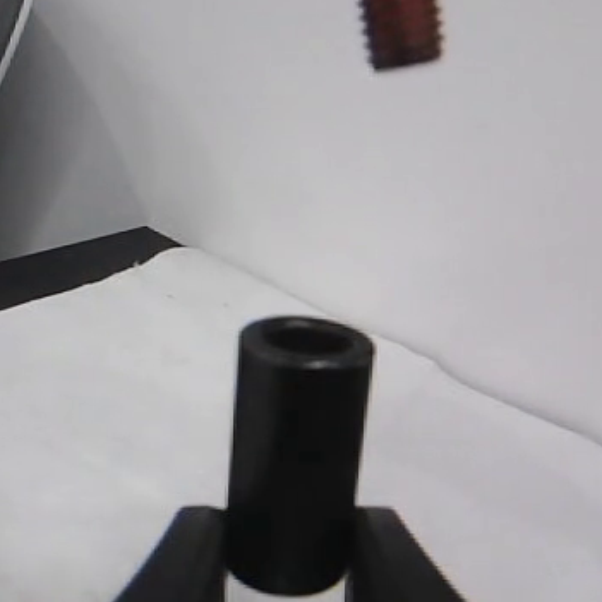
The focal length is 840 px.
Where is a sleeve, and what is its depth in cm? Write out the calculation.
Pixel: (301, 451)
Edge pixels: (281, 596), (309, 318)
Size in the image = sqrt((309 - 281)**2 + (596 - 318)**2) = 279 px
Actual size ~ 3.8 cm
Distance = focal length * actual size / size in the image = 840 * 3.8 / 279 = 11.4 cm
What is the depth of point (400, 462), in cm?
63.2
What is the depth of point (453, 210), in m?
0.728
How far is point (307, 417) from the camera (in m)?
0.106
